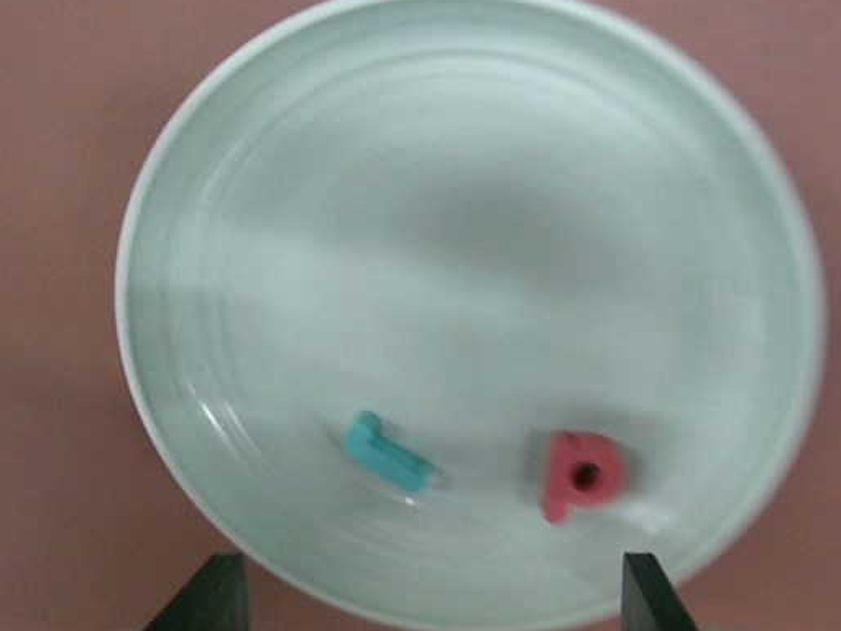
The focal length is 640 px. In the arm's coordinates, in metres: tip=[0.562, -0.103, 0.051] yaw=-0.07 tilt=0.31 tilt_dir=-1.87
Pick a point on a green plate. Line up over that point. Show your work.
Green plate: at (472, 122)
Where the gripper would land: (457, 449)
Offset right in the picture ≈ 0.007 m
Offset up in the picture ≈ 0.105 m
Picture right, in the arm's axes = (cos(yaw), sin(yaw)) = (cos(-0.07), sin(-0.07)) = (0.998, -0.070)
Picture up, in the arm's axes = (-sin(yaw), cos(yaw)) = (0.070, 0.998)
Move = offset right × picture right + offset up × picture up = 0.007 × (0.998, -0.070) + 0.105 × (0.070, 0.998) = (0.014, 0.104) m
Target = tip + move = (0.562, -0.103) + (0.014, 0.104) = (0.576, 0.001) m
Length of the move = √(0.014² + 0.104²) = 0.105 m
Lined up to begin with (within 0.02 m)? 0.105 ≥ 0.02, so no
